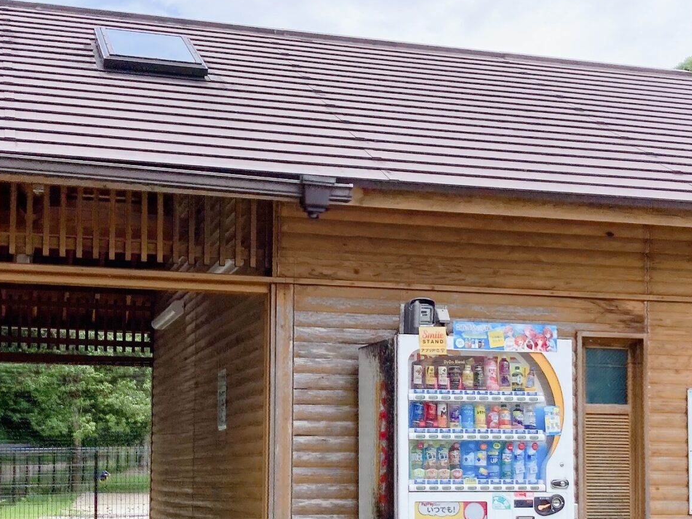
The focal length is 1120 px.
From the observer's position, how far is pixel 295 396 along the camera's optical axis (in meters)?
7.78

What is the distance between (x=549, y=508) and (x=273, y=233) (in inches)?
105

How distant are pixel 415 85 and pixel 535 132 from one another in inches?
55.5

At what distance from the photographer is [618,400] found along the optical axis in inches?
338

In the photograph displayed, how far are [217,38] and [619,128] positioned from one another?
3814mm

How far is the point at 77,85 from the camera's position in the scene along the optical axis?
8.51m

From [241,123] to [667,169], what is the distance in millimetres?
3309

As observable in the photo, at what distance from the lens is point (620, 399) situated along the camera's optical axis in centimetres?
860

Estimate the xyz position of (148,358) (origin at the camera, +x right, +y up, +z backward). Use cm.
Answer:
(-236, -119, -1336)

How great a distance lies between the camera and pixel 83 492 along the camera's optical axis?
17141mm

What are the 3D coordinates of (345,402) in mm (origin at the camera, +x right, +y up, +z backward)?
(-2, -1009, -7854)

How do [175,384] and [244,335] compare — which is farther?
[175,384]

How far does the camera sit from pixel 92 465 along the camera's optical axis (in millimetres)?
17195

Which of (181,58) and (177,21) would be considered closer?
(181,58)

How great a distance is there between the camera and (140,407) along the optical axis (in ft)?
110

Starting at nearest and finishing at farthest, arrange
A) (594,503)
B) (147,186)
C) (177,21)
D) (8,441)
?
(147,186) < (594,503) < (177,21) < (8,441)

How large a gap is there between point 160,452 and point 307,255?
5503 mm

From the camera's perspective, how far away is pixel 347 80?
32.8 feet

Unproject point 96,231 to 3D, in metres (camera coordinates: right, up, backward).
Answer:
(-1.70, 0.18, -7.73)

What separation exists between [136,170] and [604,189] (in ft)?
10.7

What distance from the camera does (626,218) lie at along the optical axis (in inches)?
316

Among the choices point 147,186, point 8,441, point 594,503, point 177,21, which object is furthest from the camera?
point 8,441
